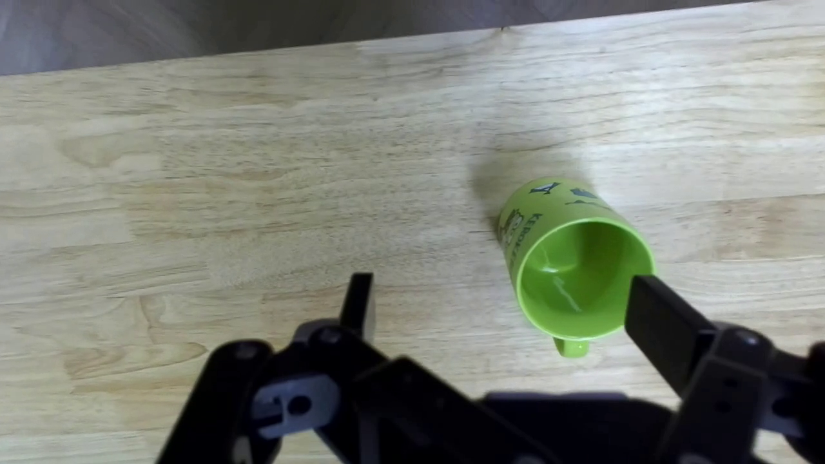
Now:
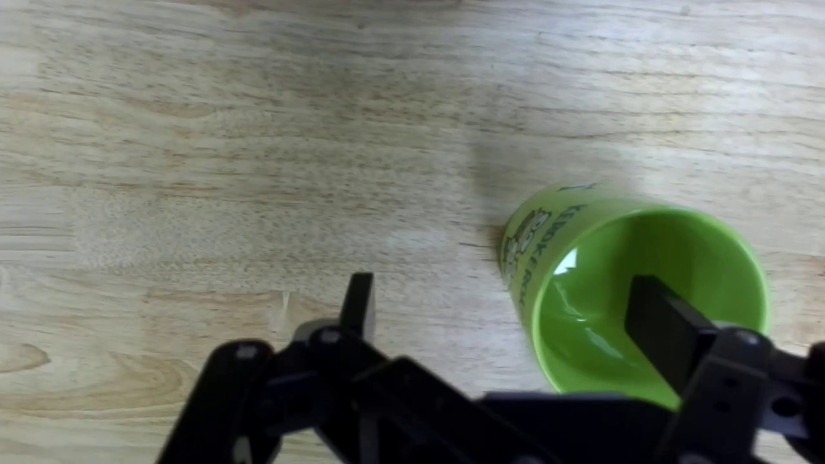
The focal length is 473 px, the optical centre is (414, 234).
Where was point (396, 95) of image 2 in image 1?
[408, 141]
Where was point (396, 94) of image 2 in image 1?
[408, 140]
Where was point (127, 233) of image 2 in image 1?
[242, 261]
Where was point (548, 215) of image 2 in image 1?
[521, 218]
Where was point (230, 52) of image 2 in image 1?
[289, 132]
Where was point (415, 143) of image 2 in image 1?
[427, 171]
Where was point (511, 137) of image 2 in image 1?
[493, 156]
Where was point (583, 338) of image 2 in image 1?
[560, 284]
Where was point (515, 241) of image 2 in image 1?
[505, 232]
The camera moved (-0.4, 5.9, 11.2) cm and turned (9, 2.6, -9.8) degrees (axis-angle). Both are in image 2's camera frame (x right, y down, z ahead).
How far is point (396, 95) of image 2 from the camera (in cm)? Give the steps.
Same point in image 1: (408, 141)
Lens distortion: small
With the camera's turn undone = (408, 141) rotated by (-9, -2.6, 9.8) degrees = (396, 215)
Parallax in y = 215 - 95 = 120 px
Pixels from centre = 215 - 234 = -19 px
Depth = (focal length * move down - pixels from centre * move ahead) / parallax = (473 * 5.9 - (-19) * 11.2) / 120 = (2790.7 - (-212.8)) / 120 = 3003.5 / 120 = 25.0 cm
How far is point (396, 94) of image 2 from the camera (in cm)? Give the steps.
Same point in image 1: (408, 140)
Lens distortion: small
With the camera's turn undone = (408, 140) rotated by (-9, -2.6, 9.8) degrees = (396, 214)
Parallax in y = 214 - 94 = 120 px
Pixels from centre = 214 - 234 = -20 px
Depth = (focal length * move down - pixels from centre * move ahead) / parallax = (473 * 5.9 - (-20) * 11.2) / 120 = (2790.7 - (-224)) / 120 = 3014.7 / 120 = 25.1 cm
